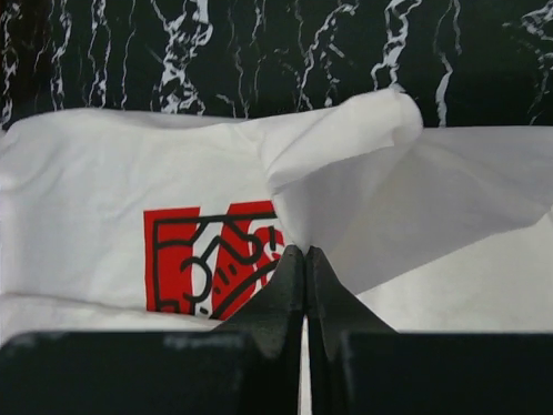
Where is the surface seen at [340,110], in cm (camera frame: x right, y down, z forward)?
(4.1, -6.2, 27.3)

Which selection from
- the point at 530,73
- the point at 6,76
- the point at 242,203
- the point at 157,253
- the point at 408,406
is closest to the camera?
the point at 408,406

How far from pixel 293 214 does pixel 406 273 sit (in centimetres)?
20.5

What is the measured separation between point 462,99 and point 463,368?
12.86 inches

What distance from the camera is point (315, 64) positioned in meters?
0.371

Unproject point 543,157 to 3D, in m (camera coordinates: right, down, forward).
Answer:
(0.188, -0.036, 0.290)

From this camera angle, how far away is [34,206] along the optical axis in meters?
0.517

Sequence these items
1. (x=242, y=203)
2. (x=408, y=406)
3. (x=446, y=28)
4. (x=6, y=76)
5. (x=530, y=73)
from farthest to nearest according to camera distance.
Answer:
(x=6, y=76)
(x=242, y=203)
(x=446, y=28)
(x=530, y=73)
(x=408, y=406)

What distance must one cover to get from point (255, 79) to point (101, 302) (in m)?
0.281

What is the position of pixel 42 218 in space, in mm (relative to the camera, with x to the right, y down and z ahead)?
(-264, 12, 511)

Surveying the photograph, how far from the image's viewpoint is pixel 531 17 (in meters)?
0.297

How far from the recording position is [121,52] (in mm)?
468

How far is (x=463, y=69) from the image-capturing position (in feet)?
1.042

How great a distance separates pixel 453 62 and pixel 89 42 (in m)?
0.387

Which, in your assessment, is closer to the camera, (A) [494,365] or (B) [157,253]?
(A) [494,365]

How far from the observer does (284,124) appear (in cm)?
36.8

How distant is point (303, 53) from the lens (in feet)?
1.233

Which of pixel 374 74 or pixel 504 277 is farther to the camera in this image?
pixel 374 74

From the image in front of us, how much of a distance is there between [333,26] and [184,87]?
157 mm

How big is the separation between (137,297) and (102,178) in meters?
0.132

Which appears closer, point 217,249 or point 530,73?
point 530,73

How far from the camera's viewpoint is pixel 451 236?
1.024ft

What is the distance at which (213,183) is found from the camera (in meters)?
0.410
